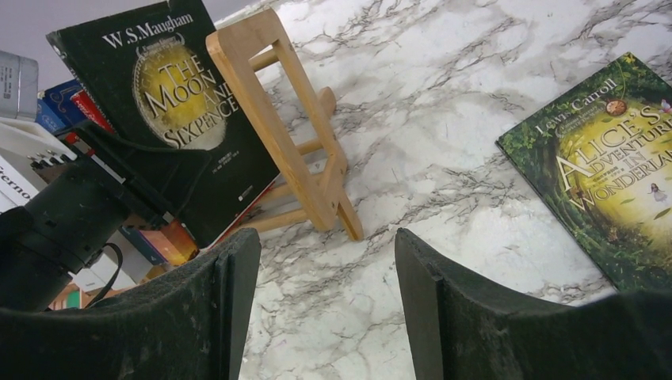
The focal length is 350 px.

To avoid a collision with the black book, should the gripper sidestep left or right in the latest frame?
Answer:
right
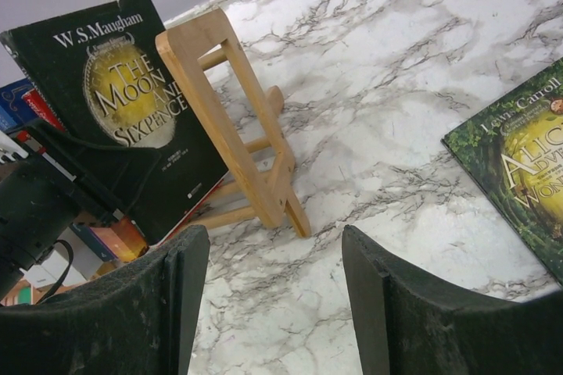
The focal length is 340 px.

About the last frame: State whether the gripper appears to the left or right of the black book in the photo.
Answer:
right
